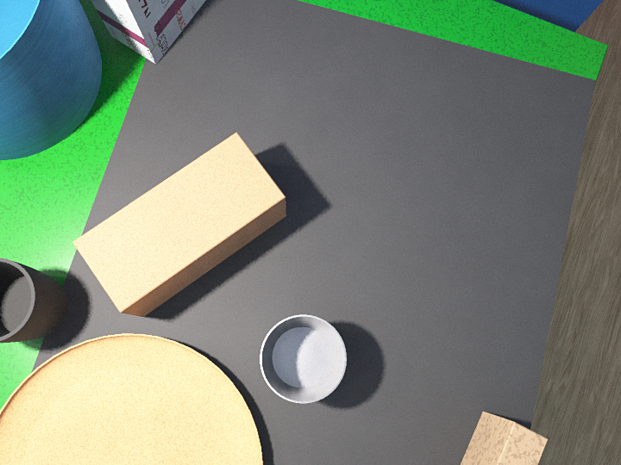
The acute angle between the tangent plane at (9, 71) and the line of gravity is 0 deg.
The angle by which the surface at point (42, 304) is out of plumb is 1 deg.
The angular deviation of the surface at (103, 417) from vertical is 90 deg.
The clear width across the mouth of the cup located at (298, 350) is 0.06 m.
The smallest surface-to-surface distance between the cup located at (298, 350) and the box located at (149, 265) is 0.07 m.
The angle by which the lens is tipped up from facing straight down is 11 deg.
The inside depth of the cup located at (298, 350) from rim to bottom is 0.05 m.
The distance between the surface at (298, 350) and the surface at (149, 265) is 0.14 m.
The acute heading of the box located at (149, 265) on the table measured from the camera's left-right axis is 36 deg.
